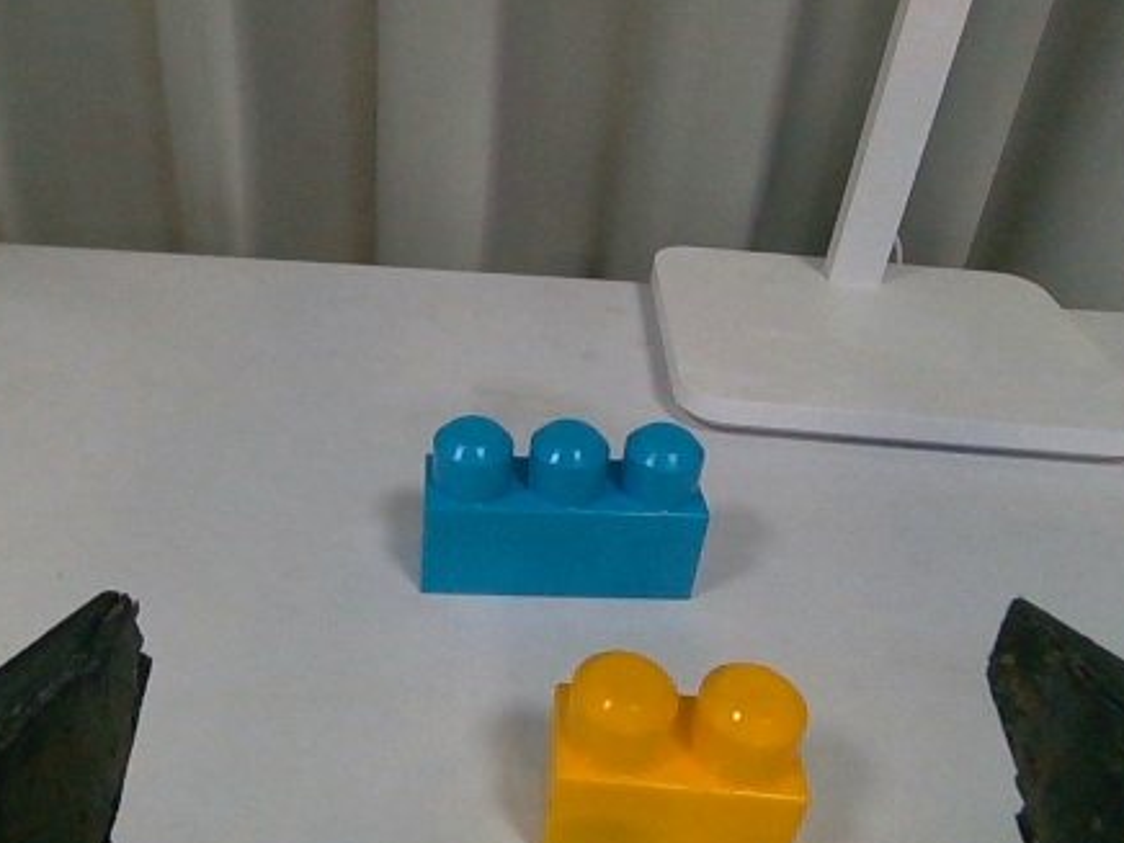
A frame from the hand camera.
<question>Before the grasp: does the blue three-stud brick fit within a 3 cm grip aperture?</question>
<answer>no</answer>
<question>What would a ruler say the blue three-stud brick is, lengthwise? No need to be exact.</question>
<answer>about 9 cm</answer>
